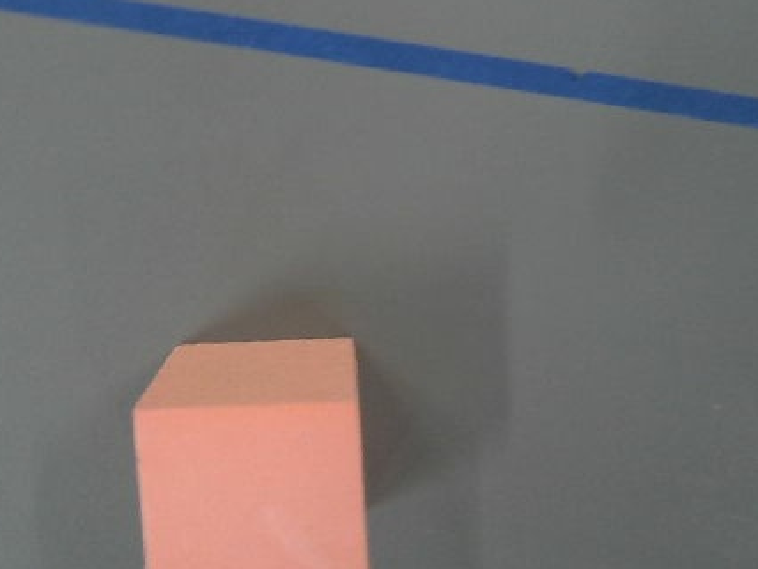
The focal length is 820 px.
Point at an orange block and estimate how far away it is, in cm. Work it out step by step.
Position in the image: (245, 426)
Edge pixels: (138, 471), (359, 461)
Span in the image = √((359 - 138)² + (471 - 461)²) = 221 px
Actual span ≈ 5.9 cm
Distance from the camera = focal length × actual span / span in the image = 820 × 5.9 / 221 = 21.9 cm
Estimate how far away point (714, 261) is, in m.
0.278
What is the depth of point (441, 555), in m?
0.287
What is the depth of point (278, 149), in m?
0.274
